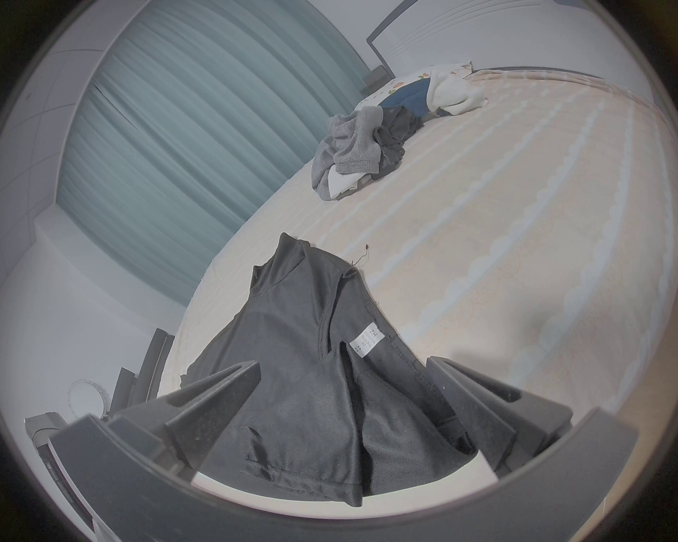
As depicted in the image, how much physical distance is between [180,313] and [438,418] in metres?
2.94

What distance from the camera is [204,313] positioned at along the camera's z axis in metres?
0.61

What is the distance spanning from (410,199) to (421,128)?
312 millimetres

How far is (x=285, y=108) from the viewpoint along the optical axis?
1.08 m

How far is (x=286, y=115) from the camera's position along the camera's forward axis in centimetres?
111.5

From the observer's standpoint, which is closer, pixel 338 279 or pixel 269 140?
pixel 338 279

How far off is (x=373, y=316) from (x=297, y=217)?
1.322 ft

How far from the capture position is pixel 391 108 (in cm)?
31.5

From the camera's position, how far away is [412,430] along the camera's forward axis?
0.09 m

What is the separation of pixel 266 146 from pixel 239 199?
50.7 cm

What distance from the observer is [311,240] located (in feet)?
1.16

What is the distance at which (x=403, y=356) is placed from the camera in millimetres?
135

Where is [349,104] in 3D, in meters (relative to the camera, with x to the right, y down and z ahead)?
(0.087, -1.369, 1.178)

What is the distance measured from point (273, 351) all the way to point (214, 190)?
5.506 ft

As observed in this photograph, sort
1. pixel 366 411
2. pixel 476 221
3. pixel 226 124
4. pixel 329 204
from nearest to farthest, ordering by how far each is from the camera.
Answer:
pixel 366 411
pixel 476 221
pixel 329 204
pixel 226 124

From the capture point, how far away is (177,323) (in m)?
1.87

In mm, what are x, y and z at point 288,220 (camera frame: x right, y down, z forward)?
(-150, -152, 530)

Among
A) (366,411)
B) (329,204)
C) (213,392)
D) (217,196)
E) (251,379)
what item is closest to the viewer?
(213,392)

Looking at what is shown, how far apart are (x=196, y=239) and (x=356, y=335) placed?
6.669 feet

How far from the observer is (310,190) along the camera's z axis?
580 mm

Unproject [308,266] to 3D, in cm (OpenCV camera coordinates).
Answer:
(-4.4, -0.7, 27.2)

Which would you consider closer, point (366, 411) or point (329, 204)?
point (366, 411)

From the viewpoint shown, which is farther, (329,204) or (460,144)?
(329,204)
